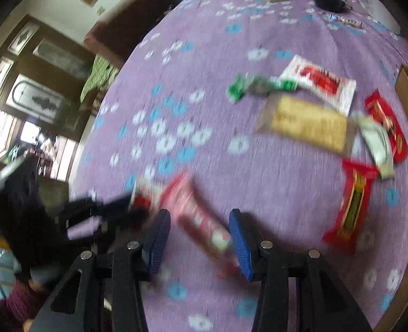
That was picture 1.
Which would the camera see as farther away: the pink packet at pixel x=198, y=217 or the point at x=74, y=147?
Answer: The point at x=74, y=147
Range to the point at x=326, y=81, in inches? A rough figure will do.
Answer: Approx. 4 inches
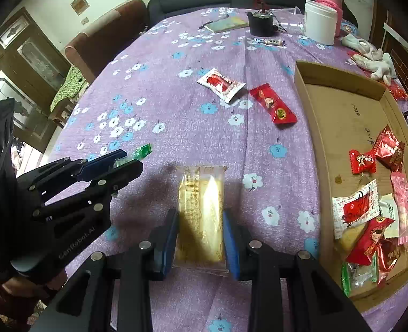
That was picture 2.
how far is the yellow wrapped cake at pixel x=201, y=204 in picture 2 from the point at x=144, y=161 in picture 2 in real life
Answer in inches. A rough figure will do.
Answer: Approx. 5 inches
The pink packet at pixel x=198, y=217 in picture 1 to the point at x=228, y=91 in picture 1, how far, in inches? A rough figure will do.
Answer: Approx. 5 inches
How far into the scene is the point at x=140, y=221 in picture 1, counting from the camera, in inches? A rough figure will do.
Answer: Approx. 6 inches
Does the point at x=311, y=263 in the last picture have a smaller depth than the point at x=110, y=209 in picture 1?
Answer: Yep
